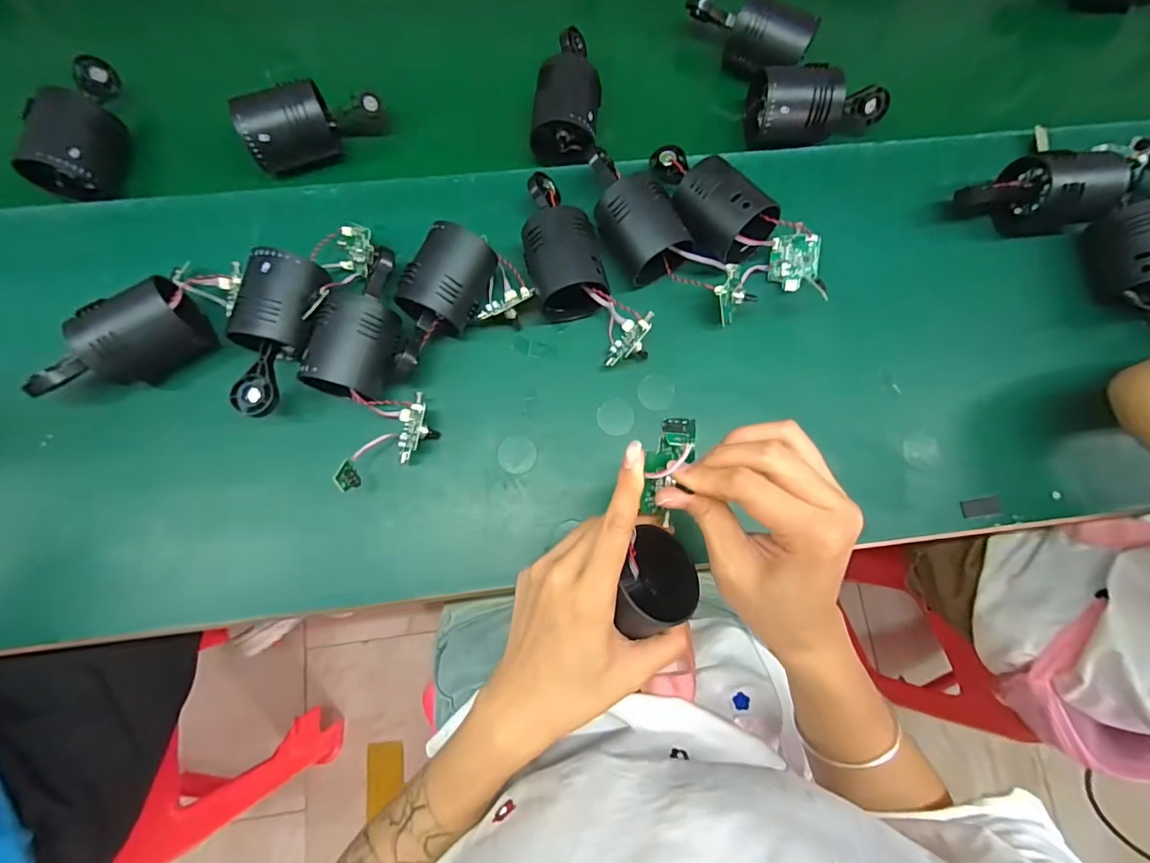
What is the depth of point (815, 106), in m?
0.401
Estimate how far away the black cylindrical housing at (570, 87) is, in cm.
42.4
